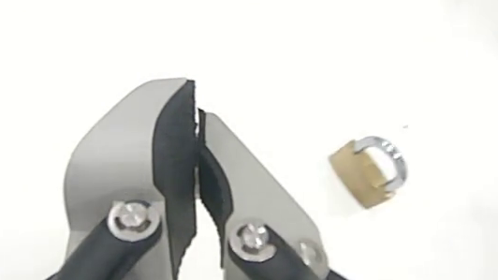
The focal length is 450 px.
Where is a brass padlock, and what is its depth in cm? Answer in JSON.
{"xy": [353, 163], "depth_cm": 29.7}
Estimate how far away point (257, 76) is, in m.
0.340
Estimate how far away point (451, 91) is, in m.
0.363
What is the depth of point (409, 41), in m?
0.375
